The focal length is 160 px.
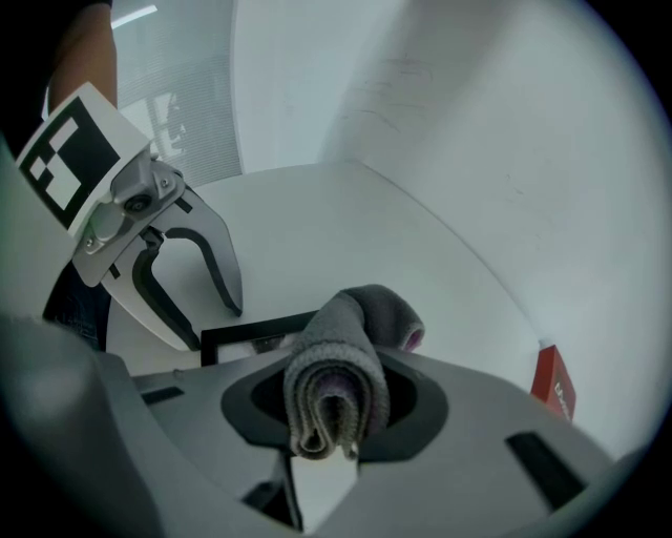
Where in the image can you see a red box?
(553, 384)

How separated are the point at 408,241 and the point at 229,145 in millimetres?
1411

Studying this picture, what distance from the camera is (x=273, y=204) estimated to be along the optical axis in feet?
0.828

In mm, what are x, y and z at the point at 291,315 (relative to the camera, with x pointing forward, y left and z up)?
(142, 43, -47)

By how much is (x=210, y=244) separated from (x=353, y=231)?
0.182 metres

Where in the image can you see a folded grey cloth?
(338, 369)

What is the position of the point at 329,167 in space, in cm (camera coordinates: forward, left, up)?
(38.0, 2.0, 26.0)

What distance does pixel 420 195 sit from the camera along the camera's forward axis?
32.5 cm

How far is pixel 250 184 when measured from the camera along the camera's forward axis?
0.946 ft

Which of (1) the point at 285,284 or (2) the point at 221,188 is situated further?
(2) the point at 221,188

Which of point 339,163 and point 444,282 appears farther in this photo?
point 339,163

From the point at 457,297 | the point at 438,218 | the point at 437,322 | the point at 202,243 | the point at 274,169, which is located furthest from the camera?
the point at 274,169

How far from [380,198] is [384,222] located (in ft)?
0.278

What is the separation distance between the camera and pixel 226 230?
0.119m

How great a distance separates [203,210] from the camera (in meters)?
0.101

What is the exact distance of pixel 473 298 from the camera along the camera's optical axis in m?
0.192

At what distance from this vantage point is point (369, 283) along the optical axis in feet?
0.602

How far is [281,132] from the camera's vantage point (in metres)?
0.719

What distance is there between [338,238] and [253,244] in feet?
0.382
